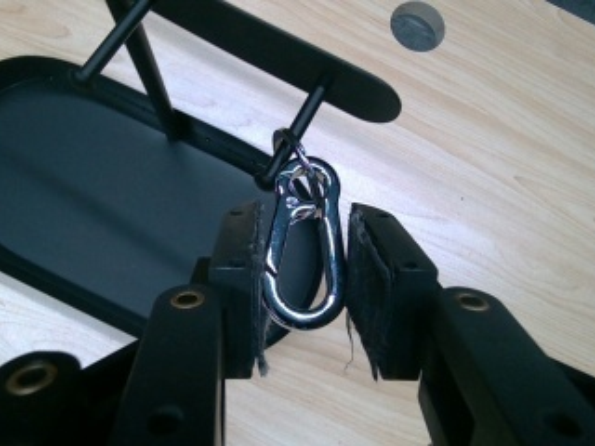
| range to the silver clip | 31.4 cm |
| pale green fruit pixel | not in view |
